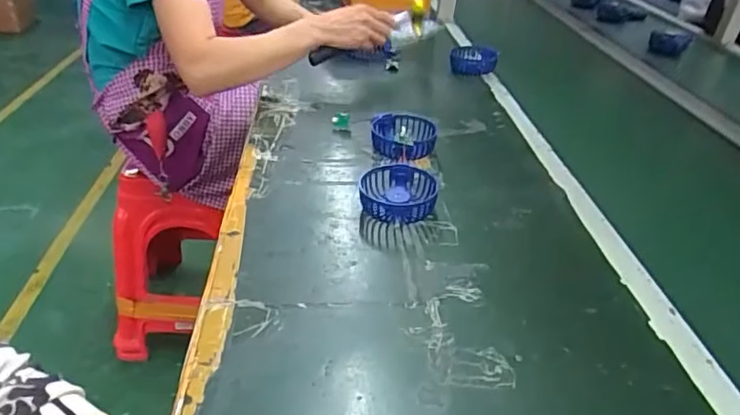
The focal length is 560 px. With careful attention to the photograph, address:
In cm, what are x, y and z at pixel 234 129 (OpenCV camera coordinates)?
(-24.9, -14.4, 103.3)

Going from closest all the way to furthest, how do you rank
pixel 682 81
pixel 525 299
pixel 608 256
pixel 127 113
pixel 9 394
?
pixel 9 394
pixel 525 299
pixel 608 256
pixel 127 113
pixel 682 81

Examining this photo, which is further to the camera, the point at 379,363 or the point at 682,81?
the point at 682,81

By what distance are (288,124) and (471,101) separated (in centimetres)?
32.5

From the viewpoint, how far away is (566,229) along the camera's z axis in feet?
1.972

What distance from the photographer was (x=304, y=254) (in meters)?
0.566

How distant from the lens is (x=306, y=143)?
764 mm

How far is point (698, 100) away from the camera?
1391 mm

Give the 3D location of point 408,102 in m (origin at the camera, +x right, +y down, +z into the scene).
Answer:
(0.068, -0.188, 1.009)

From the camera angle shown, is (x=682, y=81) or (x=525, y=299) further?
(x=682, y=81)

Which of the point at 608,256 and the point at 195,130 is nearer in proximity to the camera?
the point at 608,256

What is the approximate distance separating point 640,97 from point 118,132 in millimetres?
1307

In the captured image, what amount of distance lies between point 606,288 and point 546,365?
122 mm

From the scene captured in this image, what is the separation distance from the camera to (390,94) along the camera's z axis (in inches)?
39.89

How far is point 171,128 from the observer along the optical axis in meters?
1.029

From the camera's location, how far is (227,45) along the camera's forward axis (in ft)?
2.846

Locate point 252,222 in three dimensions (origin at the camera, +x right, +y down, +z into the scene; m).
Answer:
(-0.126, 0.016, 0.604)

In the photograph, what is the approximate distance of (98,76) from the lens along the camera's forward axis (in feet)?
3.185

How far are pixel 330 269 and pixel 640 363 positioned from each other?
0.923 feet

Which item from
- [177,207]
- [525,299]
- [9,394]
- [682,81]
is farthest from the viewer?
[682,81]

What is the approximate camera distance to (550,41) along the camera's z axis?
1.454 metres

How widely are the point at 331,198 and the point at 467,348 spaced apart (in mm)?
255

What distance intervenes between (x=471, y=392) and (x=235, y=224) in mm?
308
